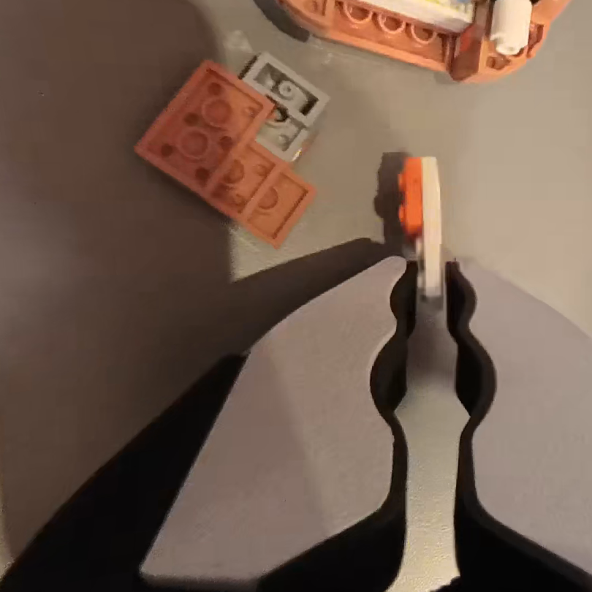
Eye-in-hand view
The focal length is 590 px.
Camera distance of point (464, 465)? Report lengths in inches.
2.9
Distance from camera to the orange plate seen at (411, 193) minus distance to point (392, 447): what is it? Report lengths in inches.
2.0
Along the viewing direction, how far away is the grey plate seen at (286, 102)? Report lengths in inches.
5.0
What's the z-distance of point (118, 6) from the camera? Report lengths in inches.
5.3
